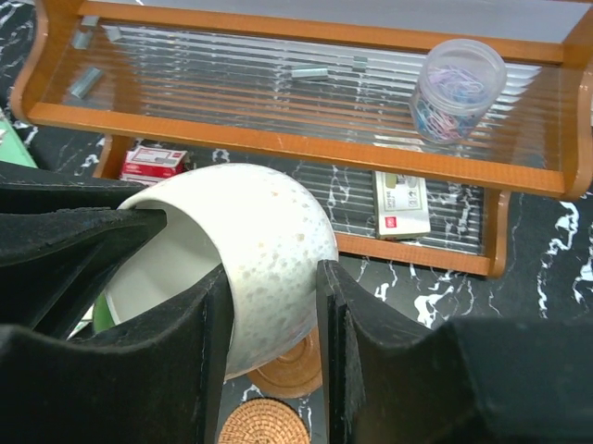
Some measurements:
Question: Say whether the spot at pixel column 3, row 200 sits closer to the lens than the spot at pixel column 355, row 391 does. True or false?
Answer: False

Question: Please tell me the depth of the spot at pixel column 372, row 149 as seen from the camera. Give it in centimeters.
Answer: 30.1 centimeters

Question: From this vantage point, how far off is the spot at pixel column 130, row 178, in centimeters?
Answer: 45.1 centimeters

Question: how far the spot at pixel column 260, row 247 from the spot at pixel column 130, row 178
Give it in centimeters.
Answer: 38.0 centimeters

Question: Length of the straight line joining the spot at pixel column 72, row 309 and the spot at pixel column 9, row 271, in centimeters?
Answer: 3.9 centimeters

